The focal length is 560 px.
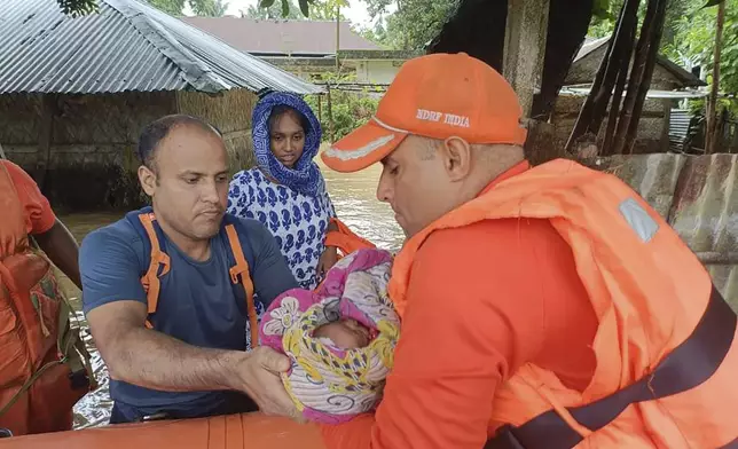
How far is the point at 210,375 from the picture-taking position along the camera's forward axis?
1445 mm

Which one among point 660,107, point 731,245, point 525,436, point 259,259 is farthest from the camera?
point 660,107

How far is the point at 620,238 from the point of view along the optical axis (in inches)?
37.3

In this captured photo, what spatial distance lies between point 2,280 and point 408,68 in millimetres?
1596

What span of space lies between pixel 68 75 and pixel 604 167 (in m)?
8.77

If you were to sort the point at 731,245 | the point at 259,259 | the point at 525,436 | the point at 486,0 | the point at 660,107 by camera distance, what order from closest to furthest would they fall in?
the point at 525,436 → the point at 259,259 → the point at 731,245 → the point at 486,0 → the point at 660,107

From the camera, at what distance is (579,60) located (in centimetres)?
1171

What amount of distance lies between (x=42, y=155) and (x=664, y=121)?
10.4m

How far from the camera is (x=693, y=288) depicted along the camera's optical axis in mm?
987

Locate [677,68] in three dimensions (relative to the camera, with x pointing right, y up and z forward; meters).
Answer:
(6.97, 3.53, 12.55)

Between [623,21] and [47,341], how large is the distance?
4.41 m

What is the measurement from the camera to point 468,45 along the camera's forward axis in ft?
15.6

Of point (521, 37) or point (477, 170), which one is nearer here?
point (477, 170)

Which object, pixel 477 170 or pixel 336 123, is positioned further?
pixel 336 123

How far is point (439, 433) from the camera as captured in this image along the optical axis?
94 cm

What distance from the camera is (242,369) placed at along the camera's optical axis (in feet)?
4.51

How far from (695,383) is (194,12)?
136ft

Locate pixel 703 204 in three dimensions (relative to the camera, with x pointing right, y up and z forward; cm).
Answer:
(177, 11, 295)

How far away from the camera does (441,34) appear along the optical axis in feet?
15.0

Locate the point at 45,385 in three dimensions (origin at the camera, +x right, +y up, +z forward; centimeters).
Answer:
(-118, -59, 203)

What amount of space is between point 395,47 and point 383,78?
780 centimetres

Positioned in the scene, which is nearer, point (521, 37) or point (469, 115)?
point (469, 115)

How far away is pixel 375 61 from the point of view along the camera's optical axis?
23109 mm
